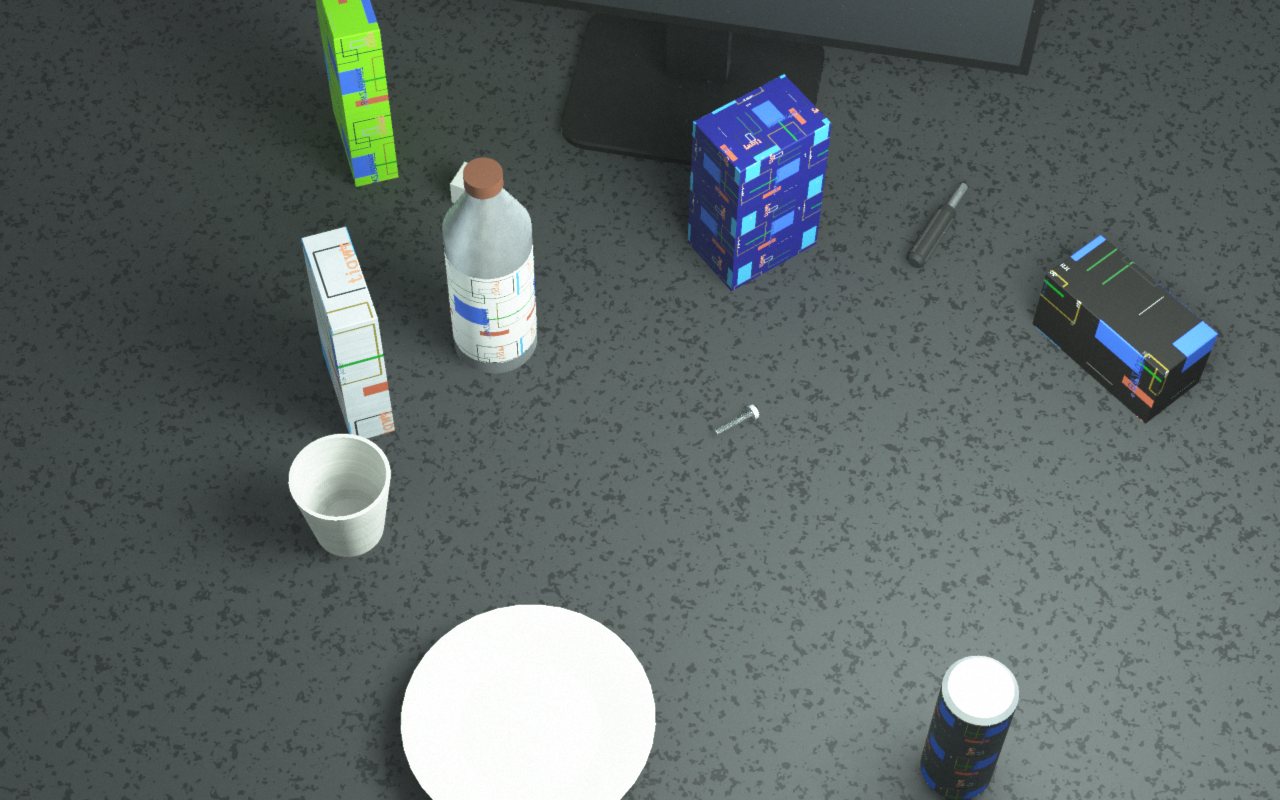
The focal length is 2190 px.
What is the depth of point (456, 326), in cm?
177.5
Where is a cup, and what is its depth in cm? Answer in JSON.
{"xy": [342, 491], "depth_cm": 172.3}
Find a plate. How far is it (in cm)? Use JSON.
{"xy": [528, 710], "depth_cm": 163.0}
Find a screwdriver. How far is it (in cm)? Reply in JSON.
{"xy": [934, 230], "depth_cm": 186.9}
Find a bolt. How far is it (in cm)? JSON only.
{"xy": [739, 419], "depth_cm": 177.1}
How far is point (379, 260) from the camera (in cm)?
186.7
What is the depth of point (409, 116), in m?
1.957
